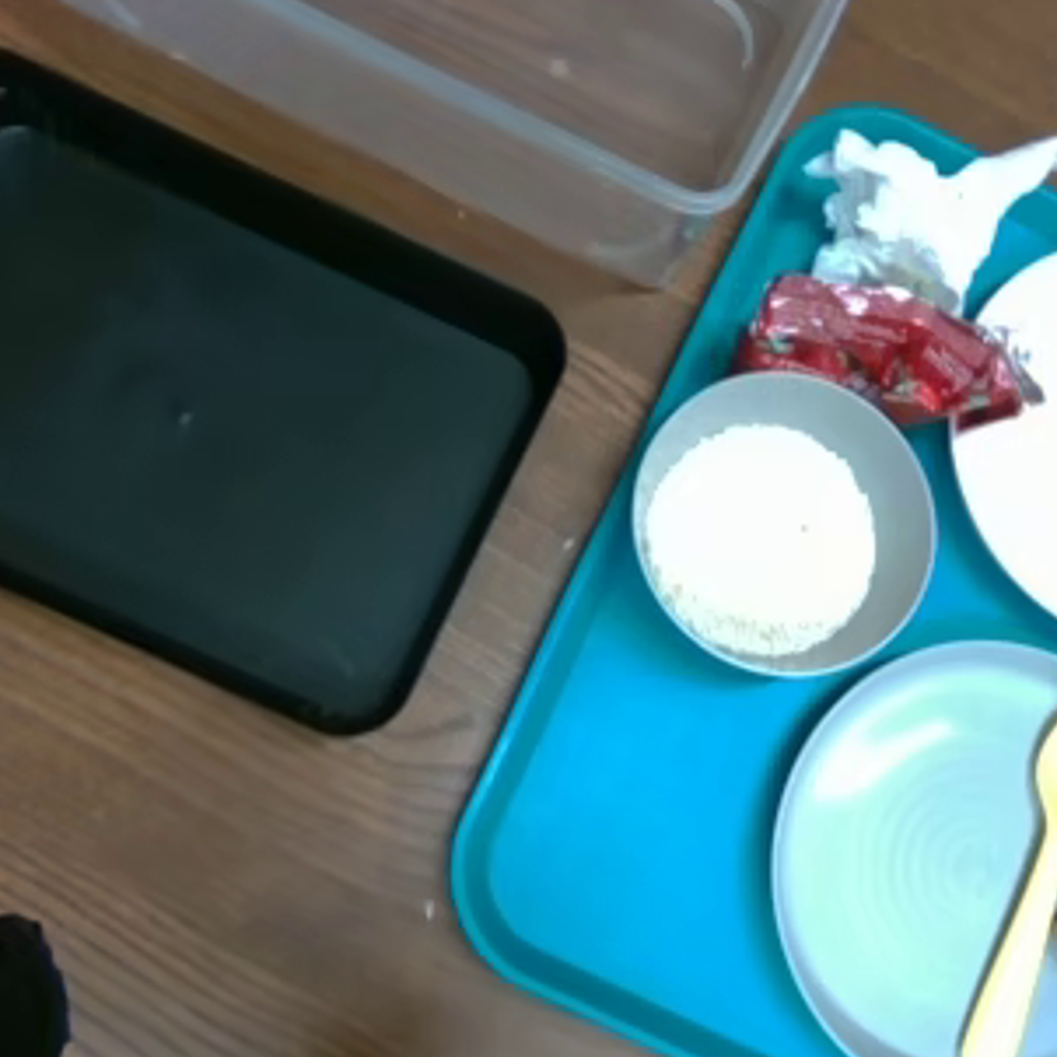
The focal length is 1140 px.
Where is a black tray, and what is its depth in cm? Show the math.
Position in the image: (103, 365)
Edge pixels: (36, 596), (239, 165)
Size in pixels = √((239 - 36)² + (596 - 165)²) = 476 px
Real size ≈ 19.0 cm
Distance = focal length · real size / size in pixels = 1140 · 19.0 / 476 = 45.5 cm
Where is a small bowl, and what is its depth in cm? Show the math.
Position in the image: (789, 400)
Edge pixels: (785, 372), (785, 673)
Size in pixels = 673 - 372 = 301 px
Real size ≈ 12.0 cm
Distance = focal length · real size / size in pixels = 1140 · 12.0 / 301 = 45.4 cm
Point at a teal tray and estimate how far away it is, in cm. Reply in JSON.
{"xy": [610, 859], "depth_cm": 45.1}
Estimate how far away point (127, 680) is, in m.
0.44
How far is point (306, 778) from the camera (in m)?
0.44
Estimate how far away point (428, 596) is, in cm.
46.1
